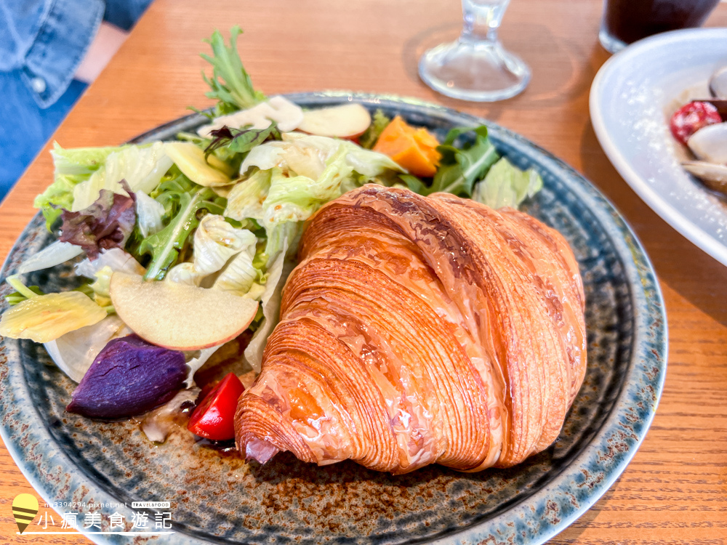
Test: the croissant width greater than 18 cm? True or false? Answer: False
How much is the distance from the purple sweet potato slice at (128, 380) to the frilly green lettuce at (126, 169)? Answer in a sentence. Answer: The actual distance between the purple sweet potato slice at (128, 380) and the frilly green lettuce at (126, 169) is close to 10.7 cm.
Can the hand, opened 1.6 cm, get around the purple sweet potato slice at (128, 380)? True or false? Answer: False
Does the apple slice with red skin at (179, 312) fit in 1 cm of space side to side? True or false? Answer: False
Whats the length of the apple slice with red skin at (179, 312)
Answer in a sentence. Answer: Judging from the image, the apple slice with red skin at (179, 312) is about 5.8 cm long.
